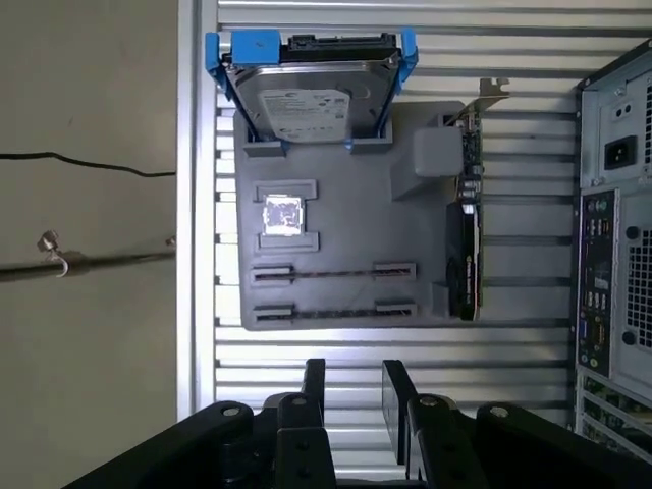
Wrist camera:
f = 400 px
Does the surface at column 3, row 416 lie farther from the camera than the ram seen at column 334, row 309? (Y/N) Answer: Y.
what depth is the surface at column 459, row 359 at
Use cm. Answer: Approximately 38.2 cm.
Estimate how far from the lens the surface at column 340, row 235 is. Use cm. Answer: Approximately 36.9 cm.
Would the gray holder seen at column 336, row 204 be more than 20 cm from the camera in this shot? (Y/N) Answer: Y.
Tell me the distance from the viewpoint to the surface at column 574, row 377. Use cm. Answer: Approximately 37.5 cm.
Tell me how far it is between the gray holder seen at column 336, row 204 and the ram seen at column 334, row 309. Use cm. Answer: Approximately 9.6 cm.
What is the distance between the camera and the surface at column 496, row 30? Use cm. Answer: Approximately 37.5 cm.
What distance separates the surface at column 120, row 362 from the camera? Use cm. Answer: Approximately 119.4 cm.
